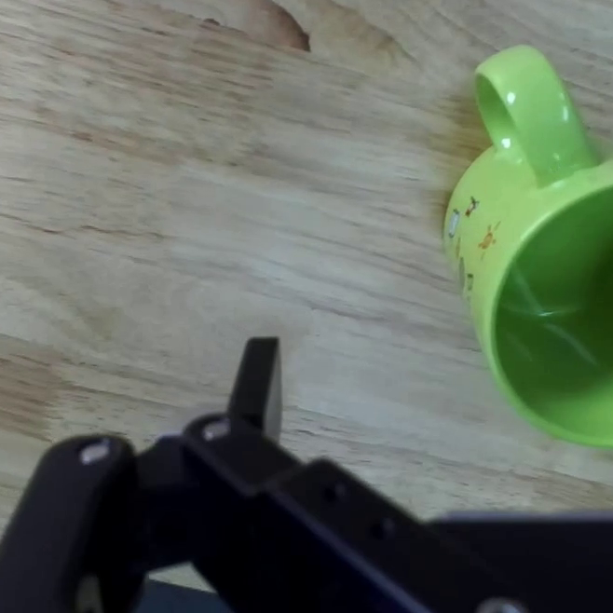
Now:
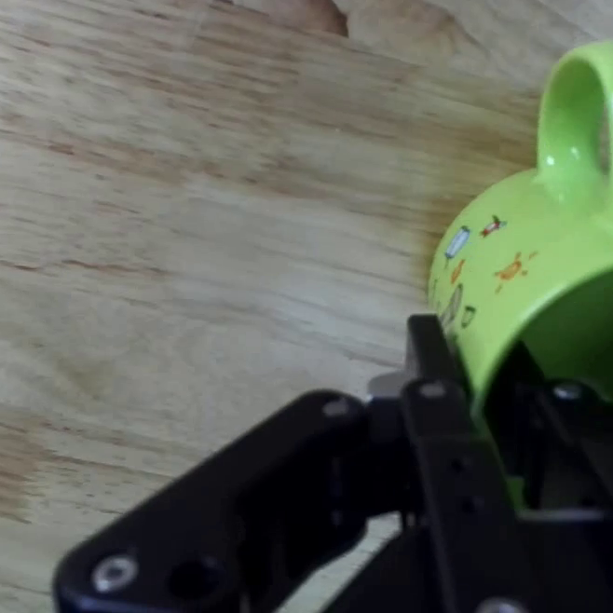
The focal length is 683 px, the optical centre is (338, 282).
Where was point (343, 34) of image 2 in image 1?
[306, 49]
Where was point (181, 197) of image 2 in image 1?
[177, 176]
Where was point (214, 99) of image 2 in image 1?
[204, 98]
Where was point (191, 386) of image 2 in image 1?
[184, 330]
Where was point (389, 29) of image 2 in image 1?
[342, 46]
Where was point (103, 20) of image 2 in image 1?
[116, 35]
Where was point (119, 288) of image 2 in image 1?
[127, 249]
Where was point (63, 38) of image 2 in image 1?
[85, 49]
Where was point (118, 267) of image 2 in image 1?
[126, 232]
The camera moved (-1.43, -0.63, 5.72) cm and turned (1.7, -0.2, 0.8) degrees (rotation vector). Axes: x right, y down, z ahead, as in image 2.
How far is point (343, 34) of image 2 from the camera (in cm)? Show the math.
Same point in image 1: (306, 49)
Lens distortion: small
Without the rotation = (306, 49) rotated by (-1.7, 0.2, -0.8) degrees = (306, 72)
Shift in y = 72 - 34 = 38 px
Pixels from centre = 72 - 282 = -210 px
Depth = (focal length · move down - pixels from centre · move ahead) / shift = (683 · (-0.63) - (-210) · 5.72) / 38 = (-430.29 - (-1201.2)) / 38 = 770.91 / 38 = 20.3 cm
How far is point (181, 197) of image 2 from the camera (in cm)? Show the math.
Same point in image 1: (177, 176)
Lens distortion: small
Without the rotation = (177, 176) rotated by (-1.7, 0.2, -0.8) degrees = (179, 199)
Shift in x = 179 - 181 = -2 px, too small to triangulate
Depth by eye ≈ 22.2 cm
